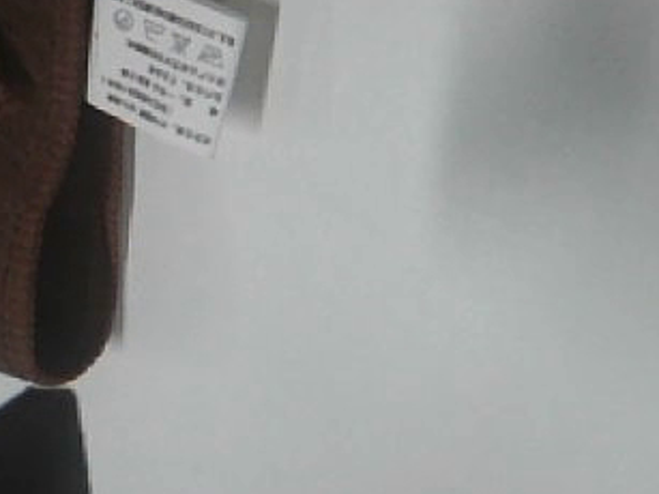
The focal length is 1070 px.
[INFO] the spot at [196, 387] distance from viewpoint (millimetres): 212
[INFO] label (x, y): [179, 56]
